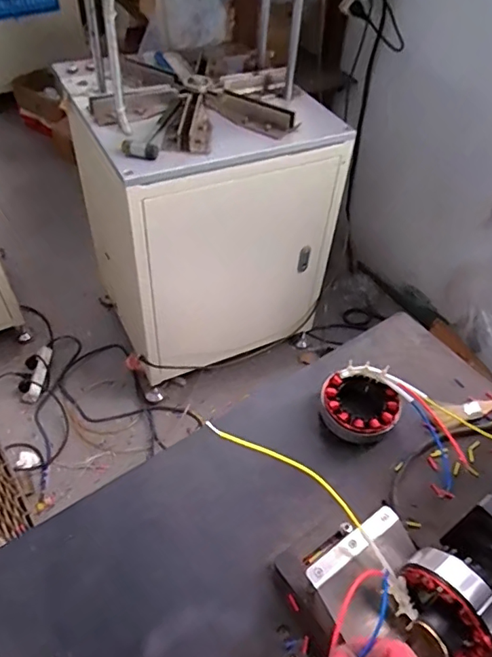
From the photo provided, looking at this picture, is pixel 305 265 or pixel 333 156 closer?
pixel 333 156

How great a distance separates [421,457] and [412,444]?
16 millimetres

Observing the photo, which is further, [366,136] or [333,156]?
[366,136]

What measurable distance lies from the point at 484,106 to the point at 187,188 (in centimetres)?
117.7

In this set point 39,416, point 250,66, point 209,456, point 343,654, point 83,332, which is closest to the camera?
point 343,654

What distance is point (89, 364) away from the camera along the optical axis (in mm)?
1640

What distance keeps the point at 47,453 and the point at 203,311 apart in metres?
0.594

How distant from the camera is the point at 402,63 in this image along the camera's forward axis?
1598 mm

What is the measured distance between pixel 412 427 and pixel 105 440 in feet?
3.565

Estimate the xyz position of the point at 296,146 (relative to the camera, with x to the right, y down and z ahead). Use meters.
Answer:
(0.111, -0.397, 1.115)

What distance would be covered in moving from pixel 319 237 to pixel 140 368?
69.4 centimetres

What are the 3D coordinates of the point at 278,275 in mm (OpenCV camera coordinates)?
(88, -141, 1371)

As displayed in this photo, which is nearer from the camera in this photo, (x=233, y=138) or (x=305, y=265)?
(x=233, y=138)

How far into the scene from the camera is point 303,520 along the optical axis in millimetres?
513

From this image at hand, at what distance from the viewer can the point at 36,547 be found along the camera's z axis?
0.478 meters

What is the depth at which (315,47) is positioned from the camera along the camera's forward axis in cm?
148.7

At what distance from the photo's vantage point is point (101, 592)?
46.5 centimetres

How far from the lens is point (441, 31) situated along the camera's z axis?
1533mm

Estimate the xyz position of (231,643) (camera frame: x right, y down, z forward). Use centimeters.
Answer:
(-1.3, 27.6, 44.2)

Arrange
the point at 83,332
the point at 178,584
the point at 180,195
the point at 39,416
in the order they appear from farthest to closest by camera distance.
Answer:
the point at 83,332
the point at 39,416
the point at 180,195
the point at 178,584

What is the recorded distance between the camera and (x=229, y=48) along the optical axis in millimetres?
1430

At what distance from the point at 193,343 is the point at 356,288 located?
68.3 centimetres

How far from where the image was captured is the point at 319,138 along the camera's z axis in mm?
1132
